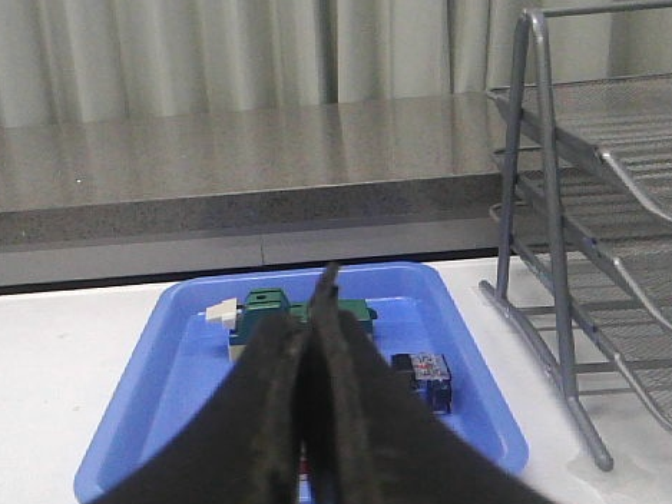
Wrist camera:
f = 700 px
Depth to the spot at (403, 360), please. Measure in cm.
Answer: 51
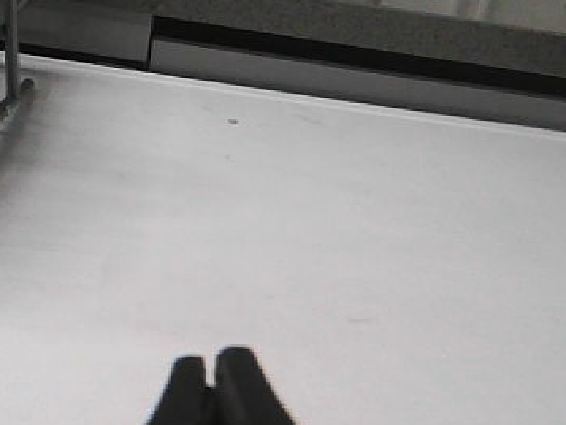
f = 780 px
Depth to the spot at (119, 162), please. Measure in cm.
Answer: 56
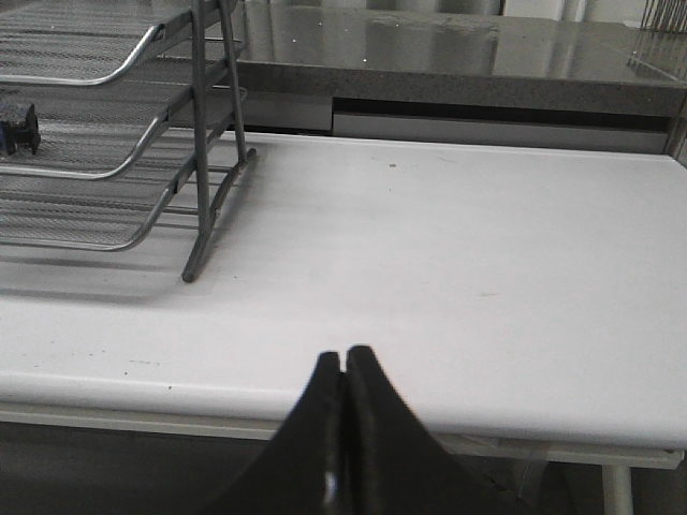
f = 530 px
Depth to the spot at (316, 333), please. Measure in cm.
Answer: 39
